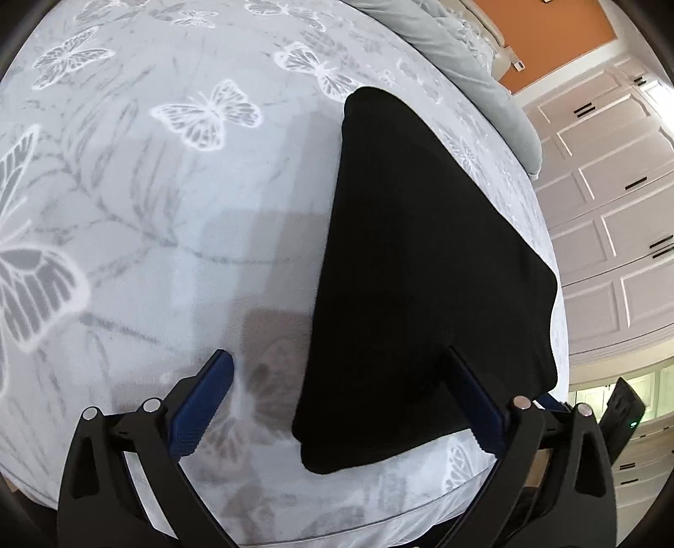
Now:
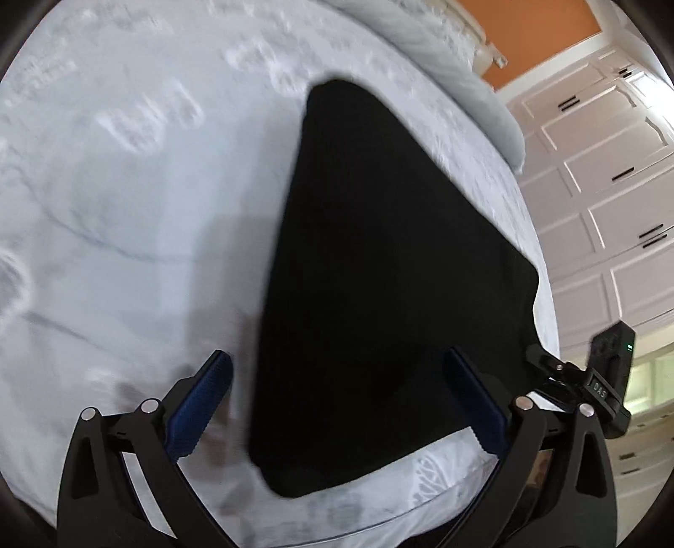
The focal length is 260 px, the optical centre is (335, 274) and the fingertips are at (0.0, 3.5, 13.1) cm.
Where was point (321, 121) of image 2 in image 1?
[359, 126]
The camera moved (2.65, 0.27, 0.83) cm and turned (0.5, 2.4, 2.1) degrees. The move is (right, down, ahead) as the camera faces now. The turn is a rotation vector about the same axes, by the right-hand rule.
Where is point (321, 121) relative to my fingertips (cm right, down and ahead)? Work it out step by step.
Match in image 1: (359, 126)
Lens distortion: too large to triangulate
Estimated depth ≈ 19.0 cm
Right of the camera ≈ -1.1 cm
Down from the camera ≈ -12.7 cm
From the fingertips = (right, down, depth) − fingertips = (-1.1, -12.7, 19.0) − (0.0, 3.5, 13.1) = (-1.1, -16.2, 5.9) cm
Between the fingers? no
